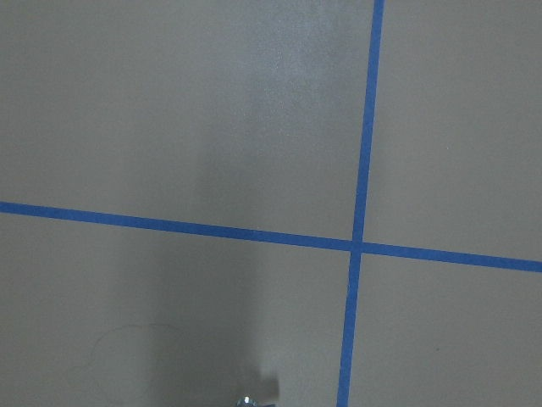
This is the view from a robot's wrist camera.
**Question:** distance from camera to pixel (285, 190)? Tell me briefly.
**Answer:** Depth: 37.0 cm.

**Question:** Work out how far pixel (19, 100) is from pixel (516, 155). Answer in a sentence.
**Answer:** It's about 48.3 cm.

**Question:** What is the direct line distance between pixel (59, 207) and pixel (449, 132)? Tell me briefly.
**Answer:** About 37.8 cm, straight-line.

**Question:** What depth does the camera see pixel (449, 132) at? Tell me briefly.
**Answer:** Looks like 37.8 cm.

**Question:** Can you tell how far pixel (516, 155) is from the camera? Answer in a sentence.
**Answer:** It's about 37.6 cm away.

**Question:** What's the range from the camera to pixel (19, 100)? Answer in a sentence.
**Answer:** I'd say 37.6 cm.

